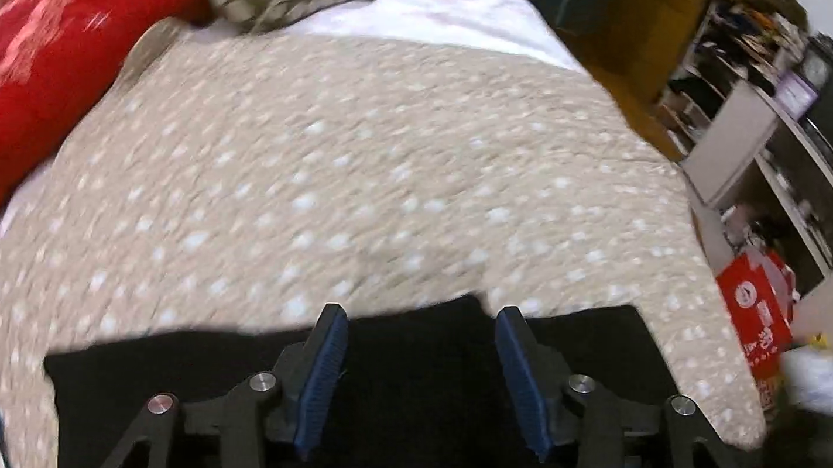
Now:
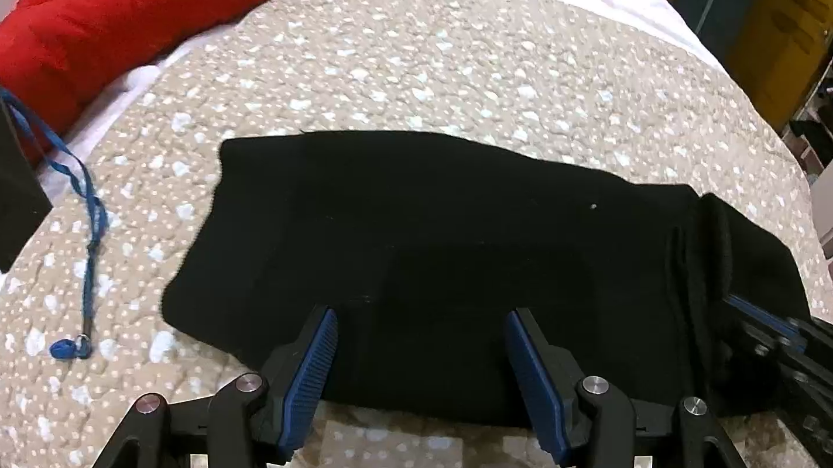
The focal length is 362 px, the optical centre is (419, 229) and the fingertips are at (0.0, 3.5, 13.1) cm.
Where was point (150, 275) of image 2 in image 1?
[44, 466]
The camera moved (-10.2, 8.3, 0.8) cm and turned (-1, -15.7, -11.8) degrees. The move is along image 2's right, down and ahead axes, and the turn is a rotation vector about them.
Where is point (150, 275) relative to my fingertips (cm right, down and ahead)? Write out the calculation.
Same point in image 1: (44, 466)
Lens distortion: too large to triangulate
Estimated depth ≈ 16.0 cm
Right of the camera ≈ -15.1 cm
Down from the camera ≈ 2.6 cm
From the fingertips = (right, down, depth) - fingertips = (-15.1, 2.6, 16.0) - (0.0, 3.5, 13.1) = (-15.1, -0.9, 2.9) cm
Between the fingers? no
